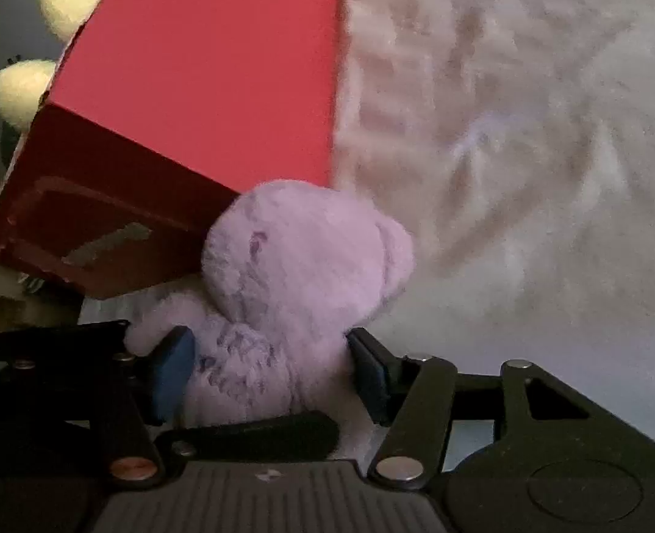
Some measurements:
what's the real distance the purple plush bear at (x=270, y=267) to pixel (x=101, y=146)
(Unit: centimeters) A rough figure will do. 8cm
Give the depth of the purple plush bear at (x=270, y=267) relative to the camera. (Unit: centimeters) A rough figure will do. 12cm
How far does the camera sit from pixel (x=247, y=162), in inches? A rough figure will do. 7in
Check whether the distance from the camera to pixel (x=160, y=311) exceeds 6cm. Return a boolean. True
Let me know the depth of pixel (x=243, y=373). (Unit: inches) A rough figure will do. 5in
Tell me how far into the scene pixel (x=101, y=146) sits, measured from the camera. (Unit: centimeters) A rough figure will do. 15cm
